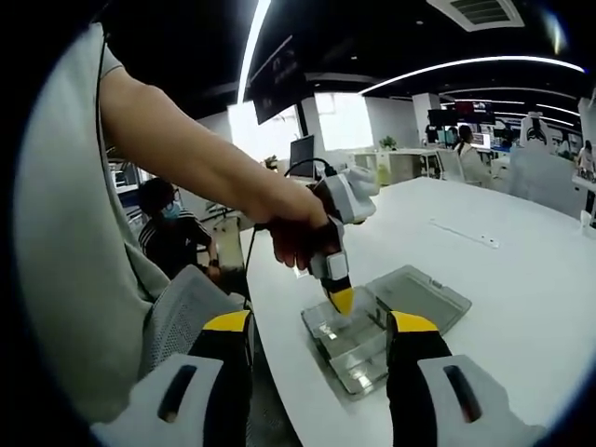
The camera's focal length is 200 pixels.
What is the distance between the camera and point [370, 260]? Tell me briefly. It's roughly 464 mm from the lens.
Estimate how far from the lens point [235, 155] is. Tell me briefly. Estimated at 191 mm.
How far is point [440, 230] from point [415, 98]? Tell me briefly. That's roughly 6160 mm.
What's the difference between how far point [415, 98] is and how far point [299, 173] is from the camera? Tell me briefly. Point [415, 98] is 3344 mm farther back.
